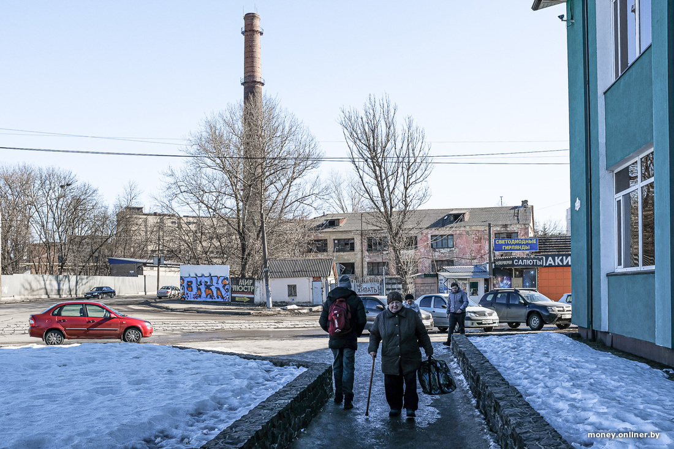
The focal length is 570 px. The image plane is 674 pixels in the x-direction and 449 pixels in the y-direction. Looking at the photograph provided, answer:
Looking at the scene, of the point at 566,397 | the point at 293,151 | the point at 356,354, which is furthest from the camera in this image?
the point at 293,151

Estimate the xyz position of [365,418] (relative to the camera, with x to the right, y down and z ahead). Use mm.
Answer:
(371, 2520, 7465)

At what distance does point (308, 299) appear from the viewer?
42.8 m

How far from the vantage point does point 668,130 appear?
7504mm

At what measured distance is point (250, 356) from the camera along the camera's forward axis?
9852 mm

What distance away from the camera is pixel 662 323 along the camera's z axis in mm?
7723

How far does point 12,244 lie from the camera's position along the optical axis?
59.1m

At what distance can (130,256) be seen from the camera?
249 ft

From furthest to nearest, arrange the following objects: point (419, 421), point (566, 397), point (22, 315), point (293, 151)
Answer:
point (293, 151)
point (22, 315)
point (419, 421)
point (566, 397)

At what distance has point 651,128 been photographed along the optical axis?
859 centimetres

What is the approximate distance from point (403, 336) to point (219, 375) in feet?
7.98

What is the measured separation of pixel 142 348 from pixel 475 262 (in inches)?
1842

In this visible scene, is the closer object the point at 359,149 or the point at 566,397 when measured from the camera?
the point at 566,397

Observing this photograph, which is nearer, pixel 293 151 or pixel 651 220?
pixel 651 220

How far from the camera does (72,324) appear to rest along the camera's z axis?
58.4 feet

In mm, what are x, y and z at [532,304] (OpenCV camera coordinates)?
(7513, 3080, 22016)

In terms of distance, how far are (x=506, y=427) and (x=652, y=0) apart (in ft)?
21.0

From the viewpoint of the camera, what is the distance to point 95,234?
66375mm

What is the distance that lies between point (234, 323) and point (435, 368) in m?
21.1

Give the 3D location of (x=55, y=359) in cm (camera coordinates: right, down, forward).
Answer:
(-414, 198, 843)

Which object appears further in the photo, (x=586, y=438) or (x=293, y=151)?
(x=293, y=151)

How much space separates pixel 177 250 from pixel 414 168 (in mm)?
25626

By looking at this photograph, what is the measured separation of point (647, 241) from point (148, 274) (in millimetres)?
62972
